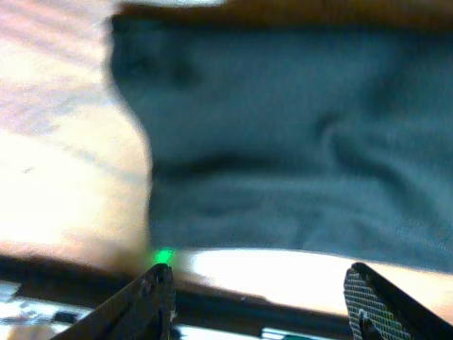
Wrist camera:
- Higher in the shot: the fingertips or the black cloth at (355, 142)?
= the black cloth at (355, 142)
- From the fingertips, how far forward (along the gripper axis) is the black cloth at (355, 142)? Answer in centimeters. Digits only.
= 4.8
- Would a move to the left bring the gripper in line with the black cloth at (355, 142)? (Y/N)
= N
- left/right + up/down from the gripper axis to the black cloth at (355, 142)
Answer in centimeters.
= 4.0 right, 2.7 up
